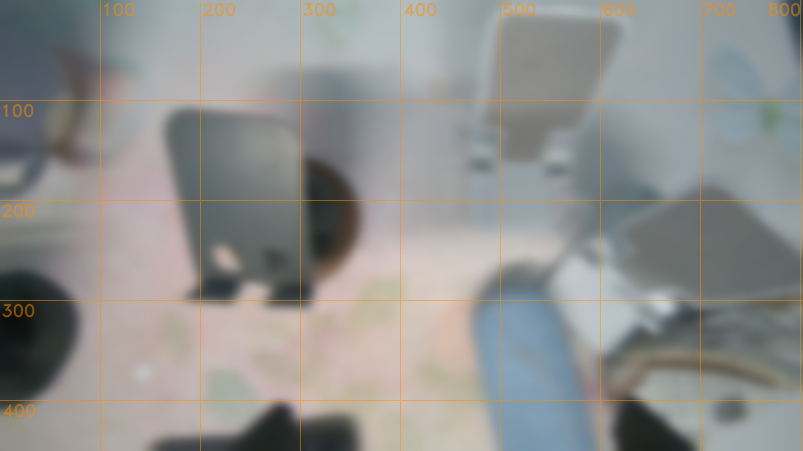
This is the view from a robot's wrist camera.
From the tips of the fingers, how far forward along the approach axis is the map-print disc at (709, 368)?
About 8.8 centimetres, forward only.
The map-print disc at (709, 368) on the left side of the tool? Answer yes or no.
no
